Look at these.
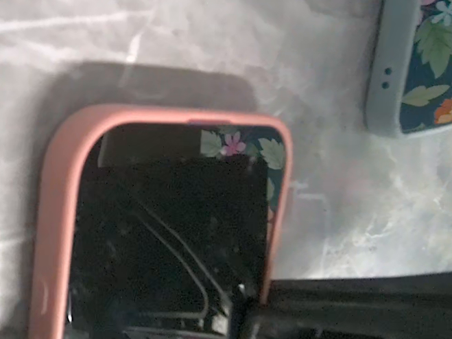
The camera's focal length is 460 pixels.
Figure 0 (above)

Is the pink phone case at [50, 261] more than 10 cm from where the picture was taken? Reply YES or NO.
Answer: NO
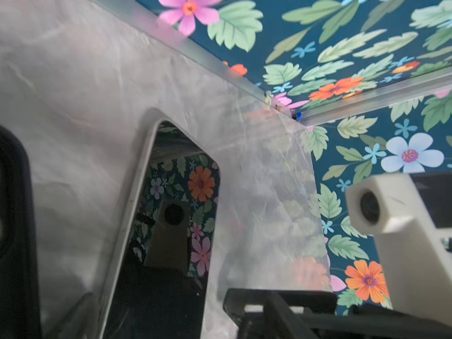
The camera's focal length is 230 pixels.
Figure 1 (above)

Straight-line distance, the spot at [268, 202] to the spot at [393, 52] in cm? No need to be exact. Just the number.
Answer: 29
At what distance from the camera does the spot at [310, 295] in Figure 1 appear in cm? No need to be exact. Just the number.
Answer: 16
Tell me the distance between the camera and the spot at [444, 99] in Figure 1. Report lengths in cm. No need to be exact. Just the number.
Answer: 53
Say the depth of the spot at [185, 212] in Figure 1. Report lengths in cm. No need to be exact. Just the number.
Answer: 15
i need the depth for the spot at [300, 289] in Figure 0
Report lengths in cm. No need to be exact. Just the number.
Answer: 14
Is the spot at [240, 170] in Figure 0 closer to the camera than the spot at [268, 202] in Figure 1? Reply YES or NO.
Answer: YES
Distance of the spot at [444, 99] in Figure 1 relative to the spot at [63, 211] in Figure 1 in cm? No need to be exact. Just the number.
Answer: 67
